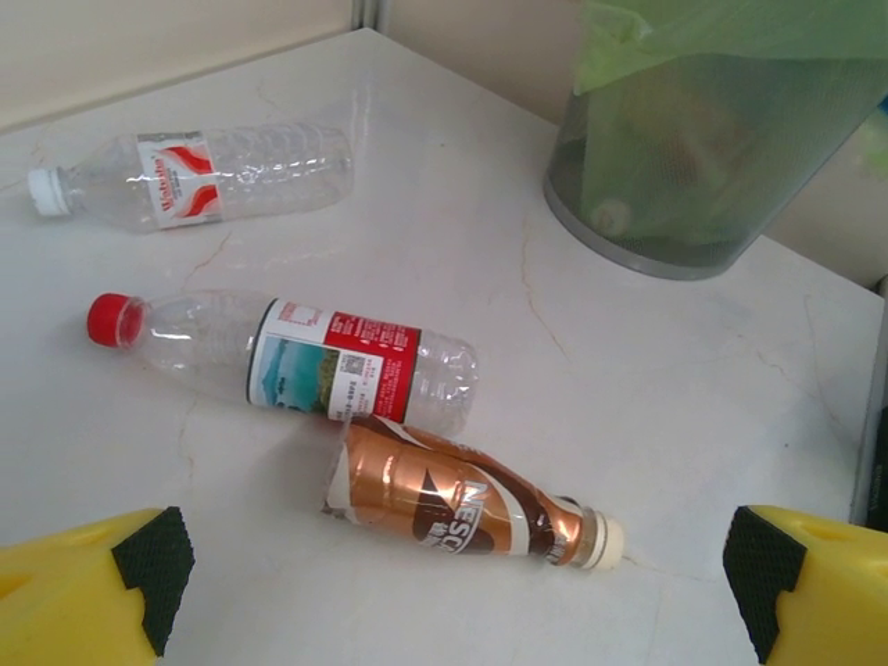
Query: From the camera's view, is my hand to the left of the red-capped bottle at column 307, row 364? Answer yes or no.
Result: No
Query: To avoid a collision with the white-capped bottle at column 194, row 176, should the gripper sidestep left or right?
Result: Right
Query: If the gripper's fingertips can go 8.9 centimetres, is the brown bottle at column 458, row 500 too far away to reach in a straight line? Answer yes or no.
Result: Yes
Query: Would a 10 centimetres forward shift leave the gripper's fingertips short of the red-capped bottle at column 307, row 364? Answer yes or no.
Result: Yes
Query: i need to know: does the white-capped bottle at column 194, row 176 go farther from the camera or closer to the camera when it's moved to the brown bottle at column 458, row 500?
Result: Closer
